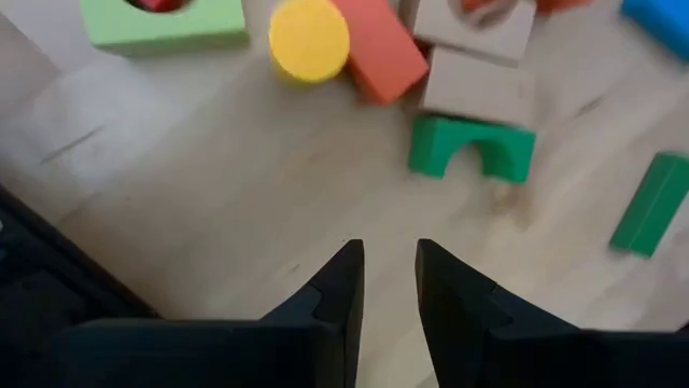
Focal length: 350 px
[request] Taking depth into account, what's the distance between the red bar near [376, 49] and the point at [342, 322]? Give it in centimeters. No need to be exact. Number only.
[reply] 13
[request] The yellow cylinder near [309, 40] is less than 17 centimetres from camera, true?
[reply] Yes
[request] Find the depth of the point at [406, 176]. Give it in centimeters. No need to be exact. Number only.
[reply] 21
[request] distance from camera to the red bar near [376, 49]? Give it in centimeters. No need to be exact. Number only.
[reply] 16
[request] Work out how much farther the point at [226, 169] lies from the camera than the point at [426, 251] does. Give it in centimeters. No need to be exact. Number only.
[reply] 9
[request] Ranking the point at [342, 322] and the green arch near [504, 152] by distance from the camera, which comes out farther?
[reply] green arch near [504, 152]
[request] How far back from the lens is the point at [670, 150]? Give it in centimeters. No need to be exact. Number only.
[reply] 25
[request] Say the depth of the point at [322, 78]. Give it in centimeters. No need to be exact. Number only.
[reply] 13
